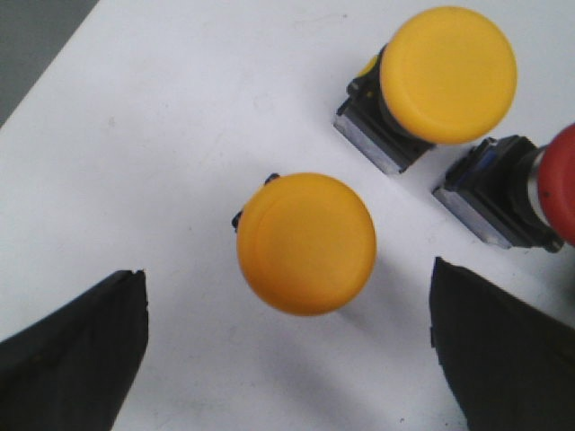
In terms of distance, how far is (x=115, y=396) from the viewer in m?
0.094

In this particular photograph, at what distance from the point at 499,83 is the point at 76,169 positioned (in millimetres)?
164

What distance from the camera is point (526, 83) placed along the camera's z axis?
0.673 ft

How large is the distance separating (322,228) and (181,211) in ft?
0.300

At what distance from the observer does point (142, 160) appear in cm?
19.2

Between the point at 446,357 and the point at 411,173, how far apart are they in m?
0.105

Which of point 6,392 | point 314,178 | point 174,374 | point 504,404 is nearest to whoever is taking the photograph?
point 6,392

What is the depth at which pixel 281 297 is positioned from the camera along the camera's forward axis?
0.386ft

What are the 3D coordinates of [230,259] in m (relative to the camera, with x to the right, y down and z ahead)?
(-0.025, 0.028, 0.192)

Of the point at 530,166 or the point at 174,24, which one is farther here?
the point at 174,24

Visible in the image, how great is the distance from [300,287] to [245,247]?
0.72 inches

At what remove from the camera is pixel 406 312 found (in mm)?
196

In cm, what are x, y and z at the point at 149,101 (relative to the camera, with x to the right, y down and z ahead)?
(-6.1, -4.1, 19.3)

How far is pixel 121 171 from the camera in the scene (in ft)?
0.626

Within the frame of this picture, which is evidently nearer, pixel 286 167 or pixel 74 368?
pixel 74 368

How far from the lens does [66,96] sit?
0.191 m

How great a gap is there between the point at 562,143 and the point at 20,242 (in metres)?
0.203

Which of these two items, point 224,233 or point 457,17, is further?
point 224,233

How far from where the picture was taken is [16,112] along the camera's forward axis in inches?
7.46

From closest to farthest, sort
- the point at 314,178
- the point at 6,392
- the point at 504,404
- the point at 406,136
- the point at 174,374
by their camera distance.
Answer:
the point at 6,392, the point at 504,404, the point at 314,178, the point at 406,136, the point at 174,374

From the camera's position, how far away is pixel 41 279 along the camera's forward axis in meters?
0.187

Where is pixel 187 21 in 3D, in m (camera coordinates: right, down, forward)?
(-0.045, -0.077, 0.196)

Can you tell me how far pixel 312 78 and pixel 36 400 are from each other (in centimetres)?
16.3
